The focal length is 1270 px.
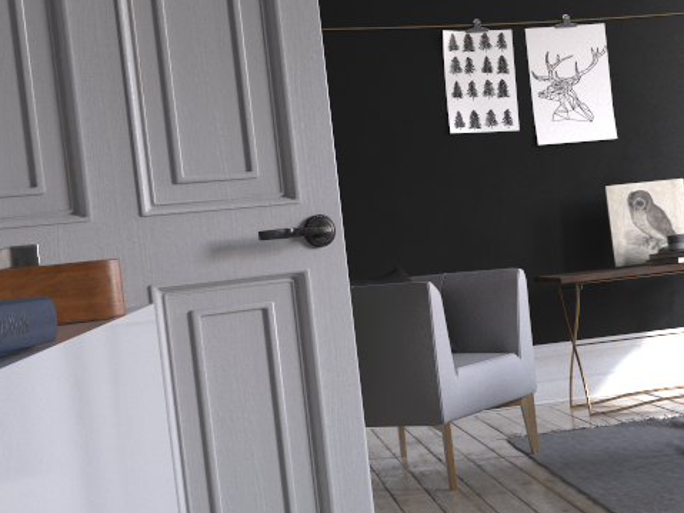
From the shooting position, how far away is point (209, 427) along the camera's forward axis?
298 centimetres

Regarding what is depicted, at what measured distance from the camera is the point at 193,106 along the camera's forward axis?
3007mm

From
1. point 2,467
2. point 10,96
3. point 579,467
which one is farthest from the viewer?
point 579,467

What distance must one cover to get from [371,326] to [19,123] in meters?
2.24

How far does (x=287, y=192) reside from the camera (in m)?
3.07

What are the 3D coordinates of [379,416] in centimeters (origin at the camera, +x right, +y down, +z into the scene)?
(14, 62, 490)

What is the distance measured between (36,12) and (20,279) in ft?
6.03

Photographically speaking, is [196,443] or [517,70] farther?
[517,70]

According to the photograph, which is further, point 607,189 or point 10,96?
point 607,189

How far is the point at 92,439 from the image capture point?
2.83 feet

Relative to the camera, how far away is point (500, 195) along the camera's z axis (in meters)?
6.95

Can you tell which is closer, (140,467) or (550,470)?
(140,467)

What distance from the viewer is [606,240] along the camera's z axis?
6997 mm

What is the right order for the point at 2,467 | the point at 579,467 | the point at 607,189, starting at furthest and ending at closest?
the point at 607,189
the point at 579,467
the point at 2,467

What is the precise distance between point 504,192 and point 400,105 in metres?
0.74

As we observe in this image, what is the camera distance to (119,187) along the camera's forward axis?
2921mm

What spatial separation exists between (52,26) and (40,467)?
2.39m

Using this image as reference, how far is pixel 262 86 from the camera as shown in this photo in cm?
306

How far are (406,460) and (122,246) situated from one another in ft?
9.57

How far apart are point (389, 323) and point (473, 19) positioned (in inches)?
106

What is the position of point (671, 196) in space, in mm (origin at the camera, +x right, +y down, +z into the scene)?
(1778, -325, 6730)

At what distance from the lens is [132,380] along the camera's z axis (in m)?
1.23

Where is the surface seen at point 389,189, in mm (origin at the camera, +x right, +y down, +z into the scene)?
(258, -363, 6896)
